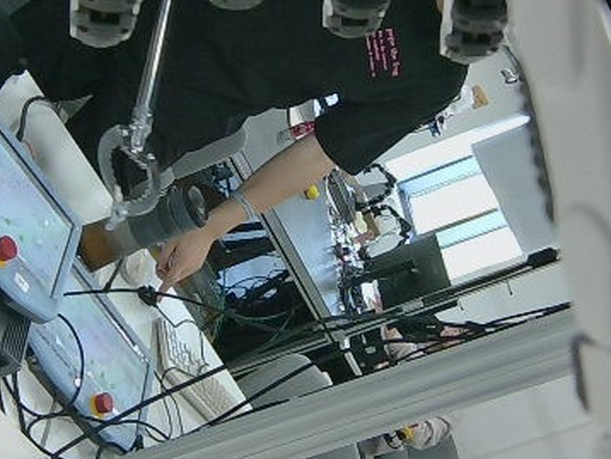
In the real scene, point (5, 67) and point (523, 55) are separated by 50.7 in, point to point.
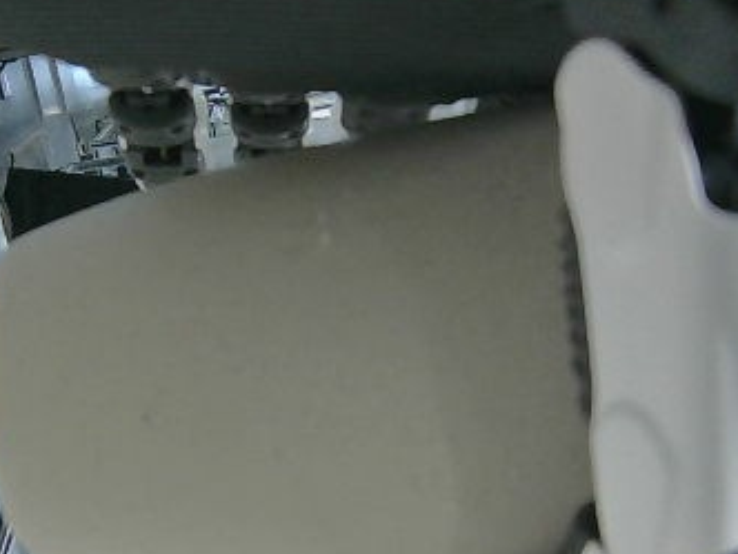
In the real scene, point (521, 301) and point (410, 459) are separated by 0.7 in, point to point.
